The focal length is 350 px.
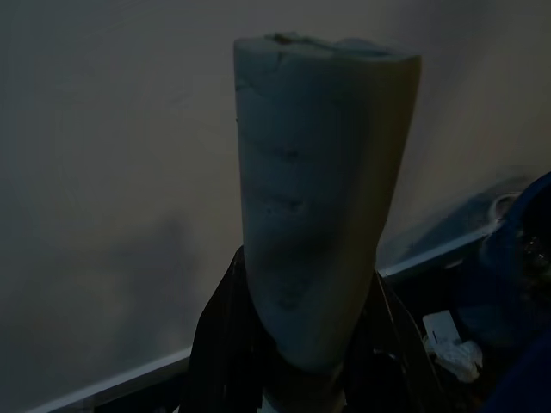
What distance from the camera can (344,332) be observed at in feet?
0.218

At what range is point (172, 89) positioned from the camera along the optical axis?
254 mm

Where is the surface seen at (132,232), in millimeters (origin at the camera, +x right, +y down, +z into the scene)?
(-149, 27, 359)

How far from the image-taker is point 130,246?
1.230 feet

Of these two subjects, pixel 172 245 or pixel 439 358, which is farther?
pixel 439 358

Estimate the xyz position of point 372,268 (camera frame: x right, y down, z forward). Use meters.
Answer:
(0.018, 0.012, 0.065)

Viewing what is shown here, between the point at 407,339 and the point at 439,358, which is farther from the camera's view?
the point at 439,358

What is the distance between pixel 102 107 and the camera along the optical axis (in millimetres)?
249

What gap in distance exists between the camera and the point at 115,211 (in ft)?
1.083

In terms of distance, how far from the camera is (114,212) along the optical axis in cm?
33.1

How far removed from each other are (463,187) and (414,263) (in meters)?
0.220

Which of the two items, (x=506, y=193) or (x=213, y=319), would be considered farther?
(x=506, y=193)

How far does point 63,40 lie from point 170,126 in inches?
3.45

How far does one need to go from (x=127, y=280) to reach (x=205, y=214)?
0.141 metres

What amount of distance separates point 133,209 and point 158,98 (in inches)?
4.89

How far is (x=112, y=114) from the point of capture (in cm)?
25.5

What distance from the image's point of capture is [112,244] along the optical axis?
36.4 cm
